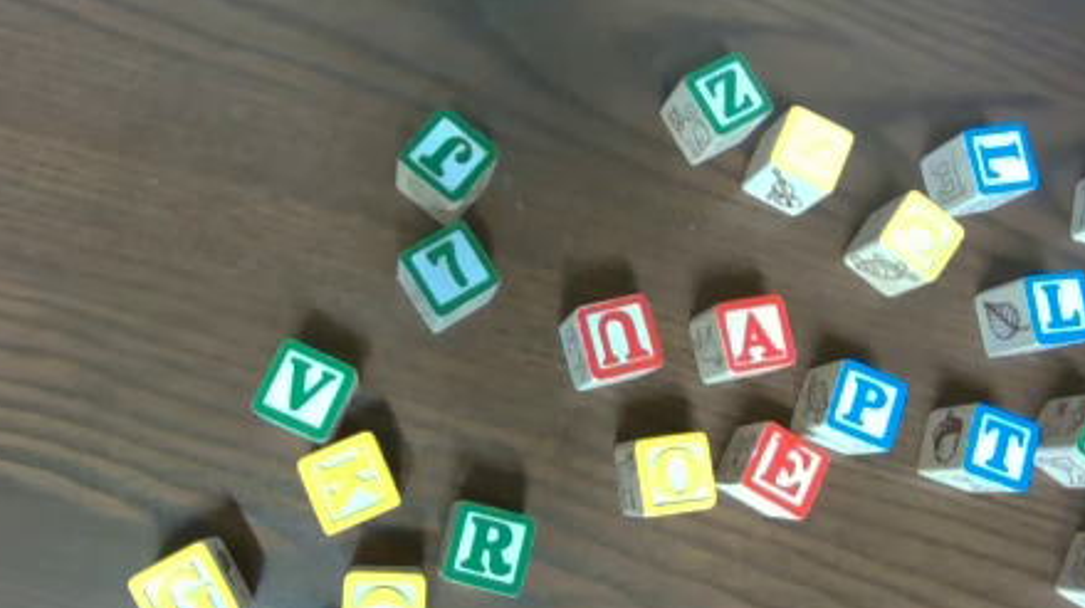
**What width must the gripper clear to close on the yellow block at (344, 473) in cm?**
3.1 centimetres

